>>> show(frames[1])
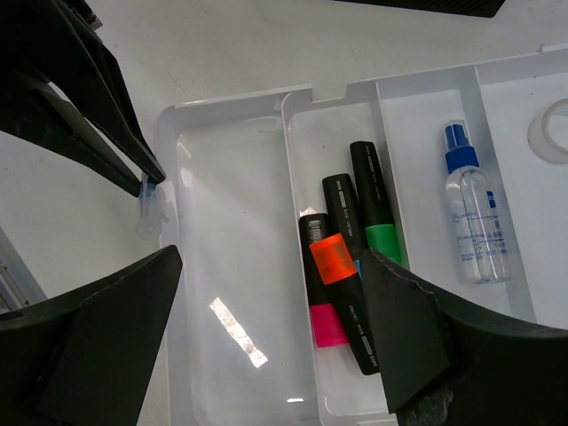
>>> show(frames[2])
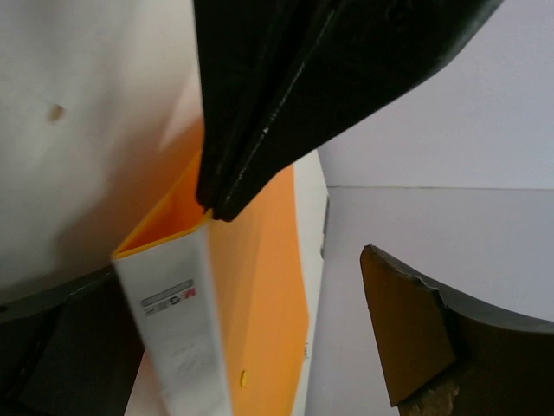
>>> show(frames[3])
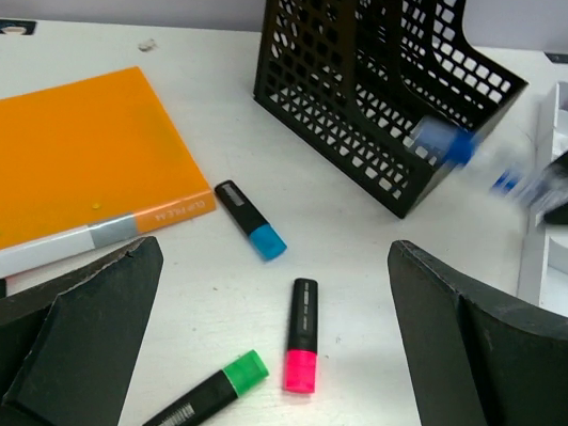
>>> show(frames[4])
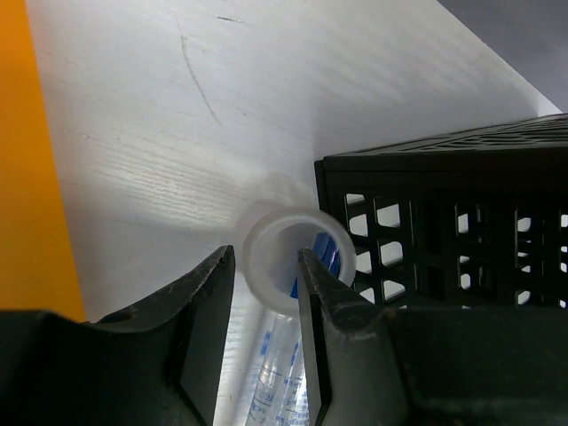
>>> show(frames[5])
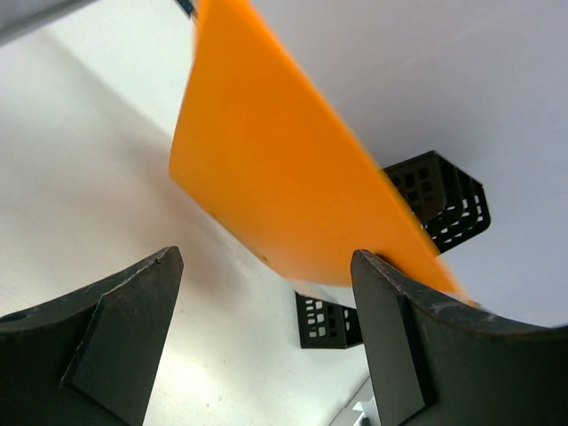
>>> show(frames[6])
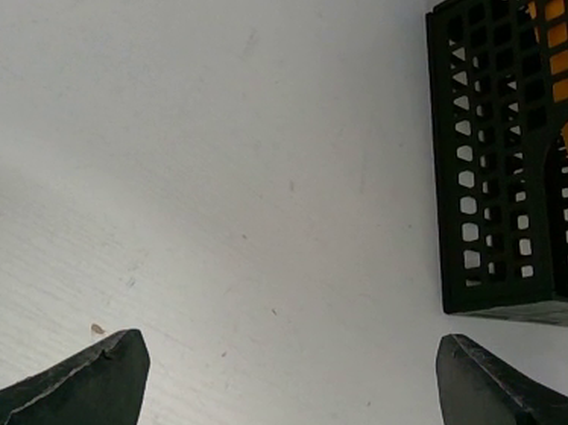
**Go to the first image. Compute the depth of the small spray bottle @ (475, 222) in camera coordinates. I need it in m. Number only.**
0.261

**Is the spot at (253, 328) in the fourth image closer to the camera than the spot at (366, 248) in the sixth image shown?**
yes

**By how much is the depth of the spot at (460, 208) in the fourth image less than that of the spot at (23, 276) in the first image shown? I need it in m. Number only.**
0.191

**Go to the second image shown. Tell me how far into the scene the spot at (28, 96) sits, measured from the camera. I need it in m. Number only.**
0.094

